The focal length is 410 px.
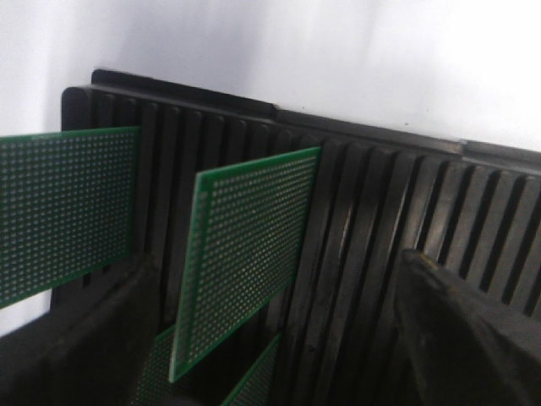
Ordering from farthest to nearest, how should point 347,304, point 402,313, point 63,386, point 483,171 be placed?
point 347,304
point 483,171
point 402,313
point 63,386

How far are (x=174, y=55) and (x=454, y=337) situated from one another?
0.173 metres

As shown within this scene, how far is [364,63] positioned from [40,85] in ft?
0.536

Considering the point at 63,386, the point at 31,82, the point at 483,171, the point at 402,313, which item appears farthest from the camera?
the point at 31,82

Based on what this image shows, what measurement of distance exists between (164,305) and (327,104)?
0.393ft

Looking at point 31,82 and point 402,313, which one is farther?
point 31,82

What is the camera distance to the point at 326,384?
7.36 inches

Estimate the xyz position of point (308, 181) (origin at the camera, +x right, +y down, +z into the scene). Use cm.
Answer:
(1.5, -0.1, 16.4)

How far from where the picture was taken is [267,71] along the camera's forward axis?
0.197m

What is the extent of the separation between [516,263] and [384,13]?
0.388ft

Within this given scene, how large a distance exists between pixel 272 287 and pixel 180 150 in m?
0.068

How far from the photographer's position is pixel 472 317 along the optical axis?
0.077 metres

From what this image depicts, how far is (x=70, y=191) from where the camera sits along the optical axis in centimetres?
15.2

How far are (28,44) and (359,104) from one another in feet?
0.556

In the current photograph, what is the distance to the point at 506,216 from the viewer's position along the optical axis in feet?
0.520

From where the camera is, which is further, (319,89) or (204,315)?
(319,89)

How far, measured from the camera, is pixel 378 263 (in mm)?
170

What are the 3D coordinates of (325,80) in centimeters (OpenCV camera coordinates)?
(2.5, -4.8, 19.4)

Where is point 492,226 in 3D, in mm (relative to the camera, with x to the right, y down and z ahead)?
(84, 16, 159)

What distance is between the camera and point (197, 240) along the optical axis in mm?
106

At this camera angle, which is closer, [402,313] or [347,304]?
[402,313]

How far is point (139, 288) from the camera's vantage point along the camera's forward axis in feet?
0.317

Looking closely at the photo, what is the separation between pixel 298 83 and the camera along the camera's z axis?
19.6 centimetres
